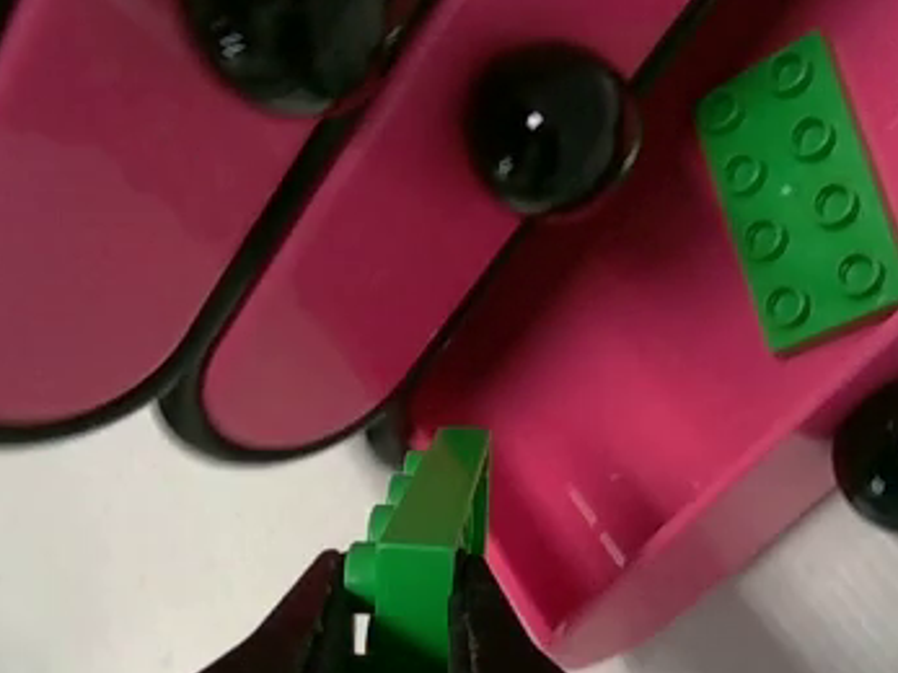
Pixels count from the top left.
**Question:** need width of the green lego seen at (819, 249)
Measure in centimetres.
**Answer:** I'd put it at 3 centimeters.

